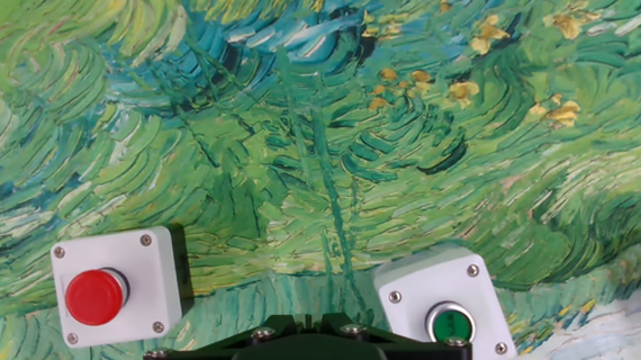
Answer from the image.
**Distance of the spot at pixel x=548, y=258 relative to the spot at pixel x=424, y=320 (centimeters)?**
13.5

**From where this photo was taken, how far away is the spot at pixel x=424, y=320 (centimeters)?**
32.8

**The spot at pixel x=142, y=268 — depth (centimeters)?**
33.8

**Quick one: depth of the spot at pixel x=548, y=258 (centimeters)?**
40.0

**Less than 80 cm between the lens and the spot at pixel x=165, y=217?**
Yes.

